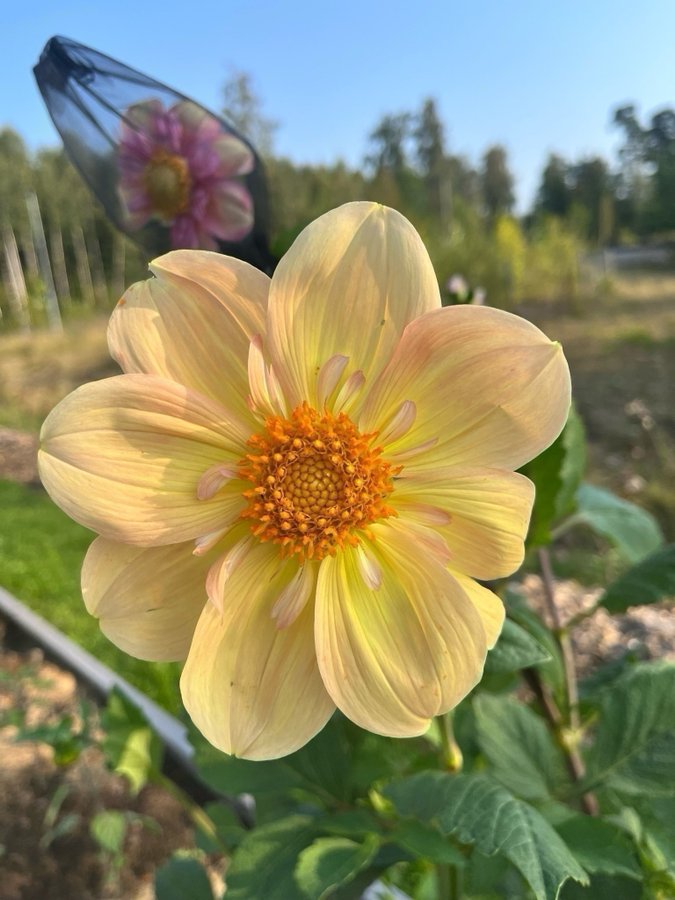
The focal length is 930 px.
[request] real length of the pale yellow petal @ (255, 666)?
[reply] The span of the pale yellow petal @ (255, 666) along its longest direction is 38 mm.
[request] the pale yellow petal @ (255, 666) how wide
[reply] From the image, the width of the pale yellow petal @ (255, 666) is estimated at 23 mm.
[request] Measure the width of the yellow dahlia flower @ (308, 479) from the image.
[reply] From the image, the width of the yellow dahlia flower @ (308, 479) is estimated at 101 mm.
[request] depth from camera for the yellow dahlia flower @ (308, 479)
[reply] The yellow dahlia flower @ (308, 479) lies at roughly 178 mm from the camera.
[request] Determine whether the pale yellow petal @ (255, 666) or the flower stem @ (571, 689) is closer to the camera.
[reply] Of the pale yellow petal @ (255, 666) and the flower stem @ (571, 689), the one in front from the camera's view is the pale yellow petal.
